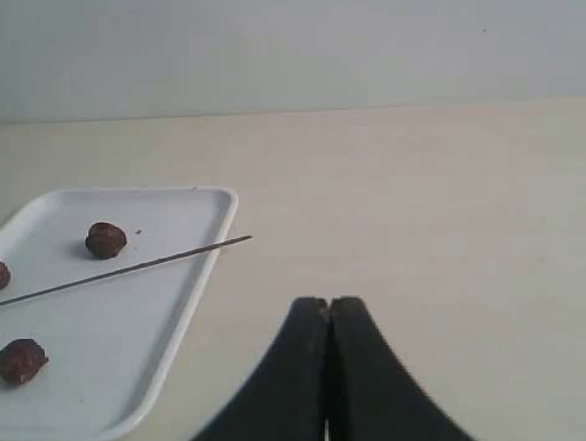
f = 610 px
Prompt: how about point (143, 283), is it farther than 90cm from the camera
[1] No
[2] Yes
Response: [1] No

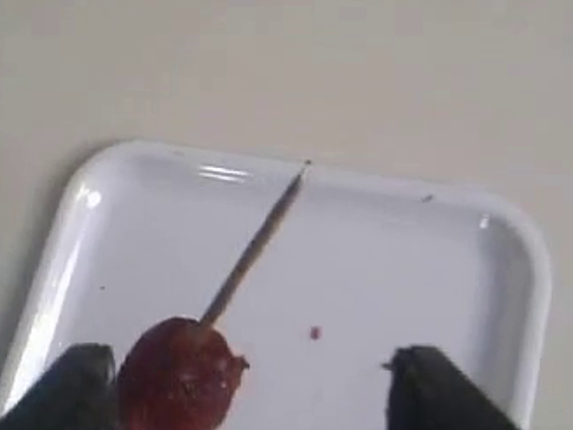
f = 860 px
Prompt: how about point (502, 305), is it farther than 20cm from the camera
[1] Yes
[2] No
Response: [1] Yes

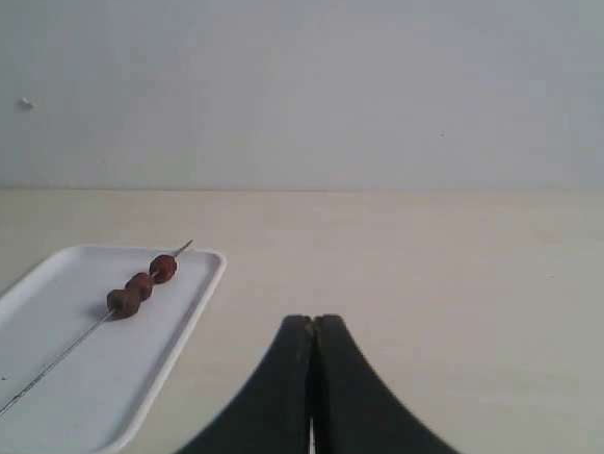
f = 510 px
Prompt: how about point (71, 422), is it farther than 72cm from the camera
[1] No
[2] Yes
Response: [1] No

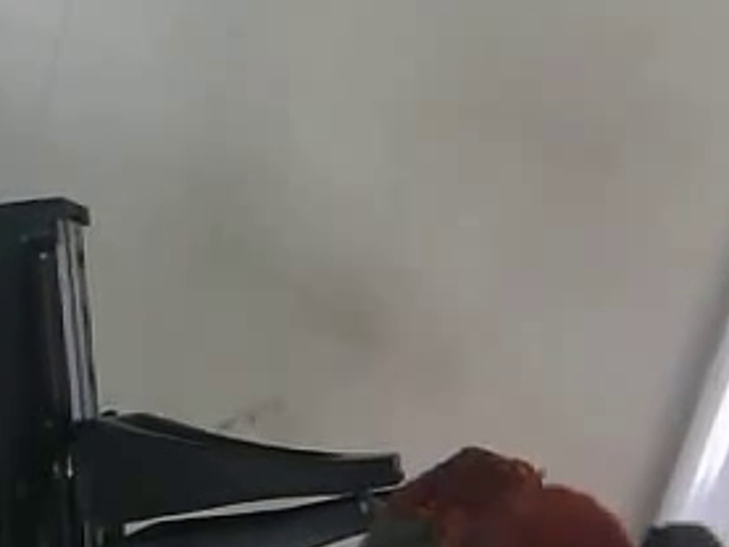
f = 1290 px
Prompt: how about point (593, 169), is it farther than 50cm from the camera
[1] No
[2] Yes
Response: [1] No

